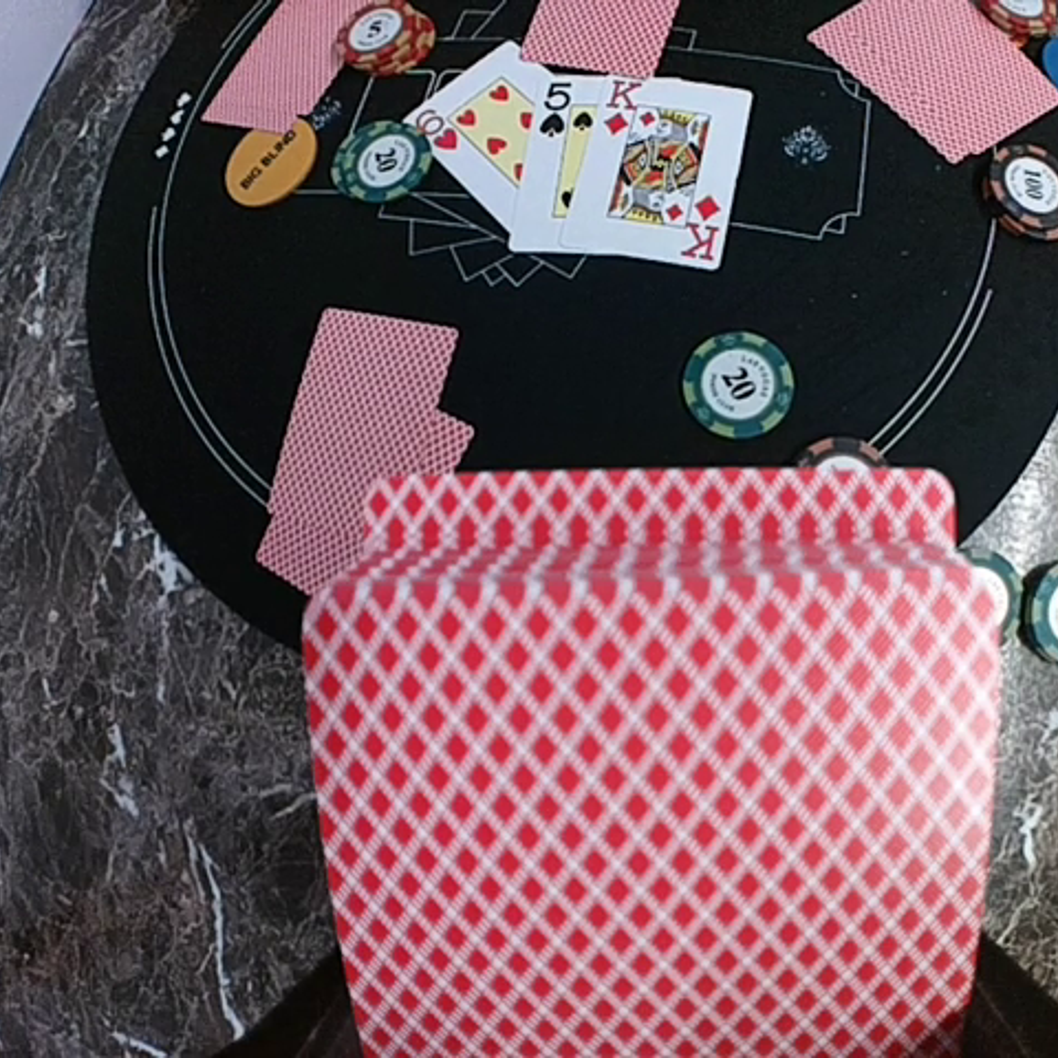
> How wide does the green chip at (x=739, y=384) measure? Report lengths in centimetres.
4
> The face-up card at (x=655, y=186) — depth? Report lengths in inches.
11
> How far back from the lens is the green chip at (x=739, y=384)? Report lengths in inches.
11
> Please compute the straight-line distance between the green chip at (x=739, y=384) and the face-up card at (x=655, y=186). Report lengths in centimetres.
9
